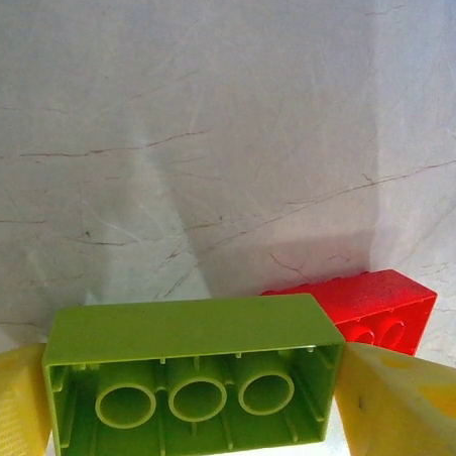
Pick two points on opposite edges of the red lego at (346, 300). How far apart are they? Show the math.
Actual size: about 5.0 cm
Endpoints: (289, 288), (427, 318)
Size in pixels = sqrt((427 - 289)^2 + (318 - 288)^2) = 141 px
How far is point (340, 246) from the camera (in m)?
0.140
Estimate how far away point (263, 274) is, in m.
0.127
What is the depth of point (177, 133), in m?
0.095
